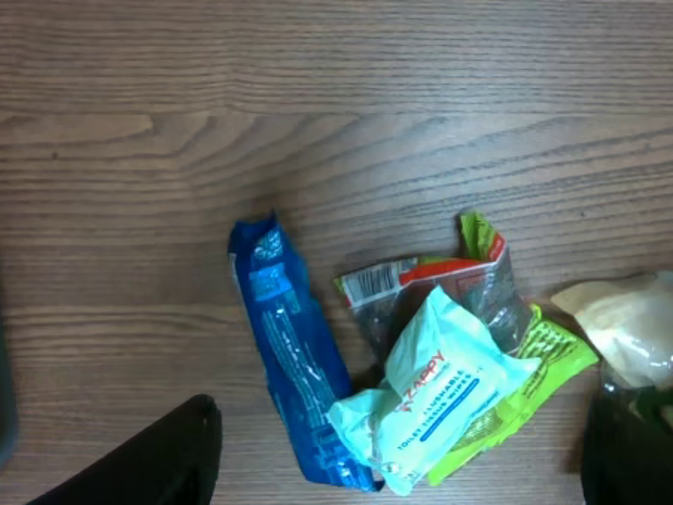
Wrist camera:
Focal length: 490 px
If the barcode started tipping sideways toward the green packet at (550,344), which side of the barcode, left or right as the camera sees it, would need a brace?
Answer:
right
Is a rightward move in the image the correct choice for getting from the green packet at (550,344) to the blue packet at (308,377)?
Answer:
no
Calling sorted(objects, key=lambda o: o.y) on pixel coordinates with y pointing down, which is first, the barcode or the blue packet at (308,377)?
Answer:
the barcode
